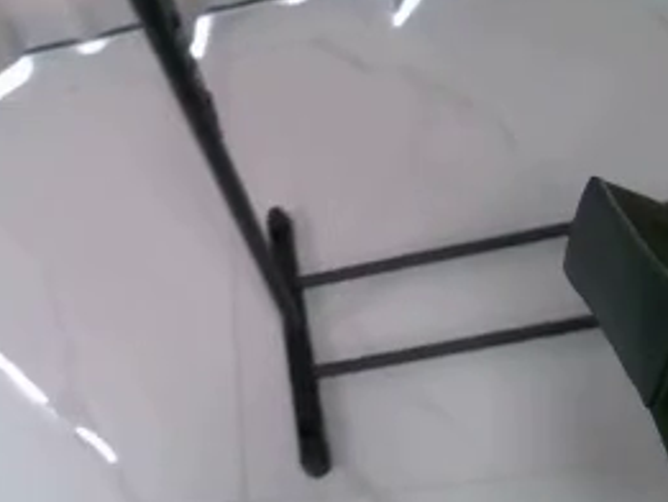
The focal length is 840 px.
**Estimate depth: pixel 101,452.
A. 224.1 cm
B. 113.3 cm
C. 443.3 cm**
B

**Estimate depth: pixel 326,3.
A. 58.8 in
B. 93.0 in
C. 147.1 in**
A

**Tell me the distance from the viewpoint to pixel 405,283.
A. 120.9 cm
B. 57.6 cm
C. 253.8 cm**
A

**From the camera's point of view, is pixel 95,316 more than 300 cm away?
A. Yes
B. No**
B

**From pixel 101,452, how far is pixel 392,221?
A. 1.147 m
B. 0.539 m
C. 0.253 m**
B

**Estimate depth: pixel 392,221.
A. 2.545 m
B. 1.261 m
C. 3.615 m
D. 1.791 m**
B

